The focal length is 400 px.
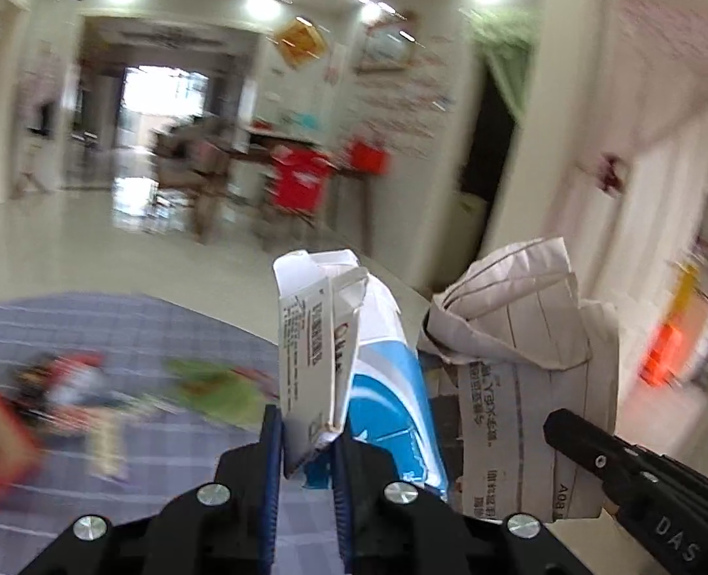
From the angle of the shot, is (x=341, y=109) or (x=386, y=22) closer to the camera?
(x=386, y=22)

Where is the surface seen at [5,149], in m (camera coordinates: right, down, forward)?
(-3.280, -1.440, 2.626)

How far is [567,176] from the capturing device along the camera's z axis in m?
1.49

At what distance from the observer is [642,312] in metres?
1.82

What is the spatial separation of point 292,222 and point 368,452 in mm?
3726

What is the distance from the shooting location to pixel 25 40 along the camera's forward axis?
2.41m

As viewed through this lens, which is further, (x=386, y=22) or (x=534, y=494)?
(x=386, y=22)

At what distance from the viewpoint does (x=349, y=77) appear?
3850 mm

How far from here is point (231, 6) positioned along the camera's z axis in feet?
11.61

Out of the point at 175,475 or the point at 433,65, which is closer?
the point at 175,475

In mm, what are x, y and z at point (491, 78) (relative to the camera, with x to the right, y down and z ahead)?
(1004, -1468, 2459)

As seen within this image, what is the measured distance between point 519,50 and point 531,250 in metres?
2.51

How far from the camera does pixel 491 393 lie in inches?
7.02

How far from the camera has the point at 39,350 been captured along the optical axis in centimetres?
31.3

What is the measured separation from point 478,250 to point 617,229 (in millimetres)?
1669

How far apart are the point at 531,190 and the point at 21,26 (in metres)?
4.43

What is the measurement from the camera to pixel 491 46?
219.0 centimetres

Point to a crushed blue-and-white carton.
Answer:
(364, 362)
